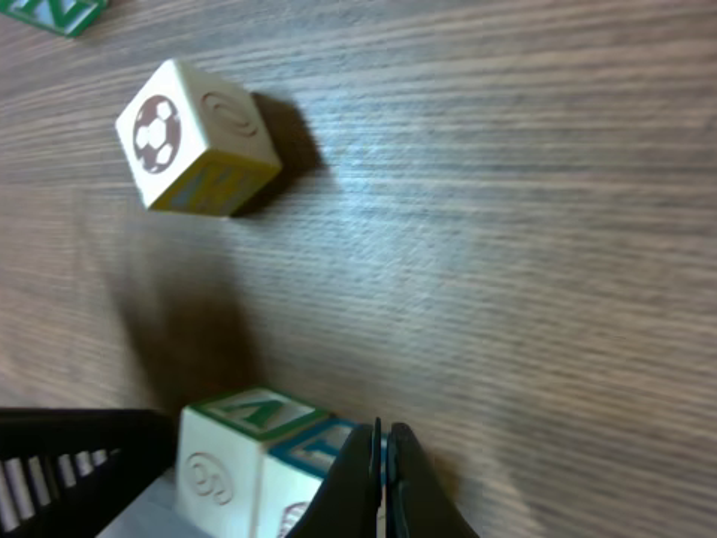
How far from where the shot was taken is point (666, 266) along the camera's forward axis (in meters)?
0.096

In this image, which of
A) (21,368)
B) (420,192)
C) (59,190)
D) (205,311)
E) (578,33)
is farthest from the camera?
(21,368)

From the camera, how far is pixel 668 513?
97 mm

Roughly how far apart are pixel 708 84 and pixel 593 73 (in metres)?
0.022

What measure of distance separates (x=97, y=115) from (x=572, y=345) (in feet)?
0.648

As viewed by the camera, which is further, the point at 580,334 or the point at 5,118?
the point at 5,118

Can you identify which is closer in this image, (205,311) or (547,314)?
(547,314)

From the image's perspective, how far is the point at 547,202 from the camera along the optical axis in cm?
10.8

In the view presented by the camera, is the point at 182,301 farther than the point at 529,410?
Yes

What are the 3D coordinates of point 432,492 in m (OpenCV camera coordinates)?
(0.010, 0.030, 0.065)

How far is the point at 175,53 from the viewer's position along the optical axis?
6.86 inches

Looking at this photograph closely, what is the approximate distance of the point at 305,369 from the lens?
0.147 meters

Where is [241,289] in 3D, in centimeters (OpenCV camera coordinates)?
(-3.8, 0.7, 16.0)

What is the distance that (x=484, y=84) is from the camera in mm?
115

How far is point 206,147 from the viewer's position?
0.410 feet

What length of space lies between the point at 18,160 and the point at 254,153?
16.5 cm

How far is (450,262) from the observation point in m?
0.121

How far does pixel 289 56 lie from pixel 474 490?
0.434 feet

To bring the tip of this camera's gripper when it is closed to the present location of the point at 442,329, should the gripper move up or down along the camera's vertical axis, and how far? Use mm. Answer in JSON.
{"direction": "up", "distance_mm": 19}

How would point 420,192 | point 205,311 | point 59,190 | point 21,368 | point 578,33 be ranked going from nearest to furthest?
point 578,33
point 420,192
point 205,311
point 59,190
point 21,368

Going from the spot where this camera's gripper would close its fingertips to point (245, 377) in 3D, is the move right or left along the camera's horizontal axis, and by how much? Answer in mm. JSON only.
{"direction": "left", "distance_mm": 41}

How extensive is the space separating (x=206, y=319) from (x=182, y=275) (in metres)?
0.019

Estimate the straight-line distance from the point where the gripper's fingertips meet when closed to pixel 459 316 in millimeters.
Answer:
40

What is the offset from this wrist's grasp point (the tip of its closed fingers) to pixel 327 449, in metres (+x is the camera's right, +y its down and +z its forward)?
(-0.012, 0.011, 0.027)

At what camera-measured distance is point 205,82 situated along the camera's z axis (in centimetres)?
13.6

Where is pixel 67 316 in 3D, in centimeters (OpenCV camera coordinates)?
(-12.7, 2.1, 21.7)

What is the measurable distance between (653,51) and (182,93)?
0.365ft
